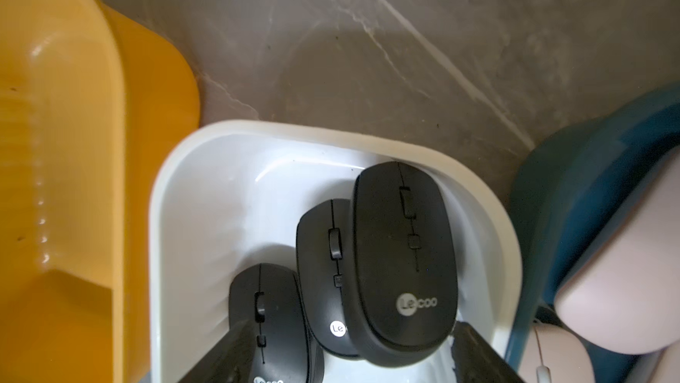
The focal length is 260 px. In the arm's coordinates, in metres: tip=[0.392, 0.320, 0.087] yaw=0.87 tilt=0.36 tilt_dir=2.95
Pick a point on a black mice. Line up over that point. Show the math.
Black mice: pixel (286, 377)
Where the gripper would land: (354, 296)
Gap right in the image ≈ -0.047 m
Gap up in the image ≈ -0.071 m
Image right, in the arm's axes = (cos(yaw), sin(yaw)) = (cos(0.87), sin(0.87)) = (0.645, 0.764)
Image up, in the arm's axes = (-sin(yaw), cos(yaw)) = (-0.764, 0.645)
Move = gap right × image right + gap up × image up = -0.047 × (0.645, 0.764) + (-0.071) × (-0.764, 0.645) = (0.024, -0.082) m
New position = tip + move = (0.392, 0.320) + (0.024, -0.082) = (0.416, 0.238) m
Distance to move = √(0.024² + (-0.082)²) = 0.085 m
Already lined up (within 0.02 m)? 0.085 ≥ 0.02, so no
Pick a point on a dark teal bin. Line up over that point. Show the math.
Dark teal bin: pixel (578, 175)
Where the gripper would land: (354, 296)
Gap right in the image ≈ 0.076 m
Gap up in the image ≈ 0.056 m
Image right, in the arm's axes = (cos(yaw), sin(yaw)) = (cos(0.87), sin(0.87)) = (0.645, 0.764)
Image up, in the arm's axes = (-sin(yaw), cos(yaw)) = (-0.764, 0.645)
Move = gap right × image right + gap up × image up = 0.076 × (0.645, 0.764) + 0.056 × (-0.764, 0.645) = (0.006, 0.094) m
New position = tip + move = (0.392, 0.320) + (0.006, 0.094) = (0.398, 0.414) m
Distance to move = √(0.006² + 0.094²) = 0.094 m
Already lined up (within 0.02 m)? 0.094 ≥ 0.02, so no
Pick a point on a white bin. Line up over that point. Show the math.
White bin: pixel (248, 173)
Where the gripper would land: (354, 296)
Gap right in the image ≈ -0.075 m
Gap up in the image ≈ 0.048 m
Image right, in the arm's axes = (cos(yaw), sin(yaw)) = (cos(0.87), sin(0.87)) = (0.645, 0.764)
Image up, in the arm's axes = (-sin(yaw), cos(yaw)) = (-0.764, 0.645)
Move = gap right × image right + gap up × image up = -0.075 × (0.645, 0.764) + 0.048 × (-0.764, 0.645) = (-0.085, -0.026) m
New position = tip + move = (0.392, 0.320) + (-0.085, -0.026) = (0.307, 0.294) m
Distance to move = √((-0.085)² + (-0.026)²) = 0.089 m
Already lined up (within 0.02 m)? 0.089 ≥ 0.02, so no
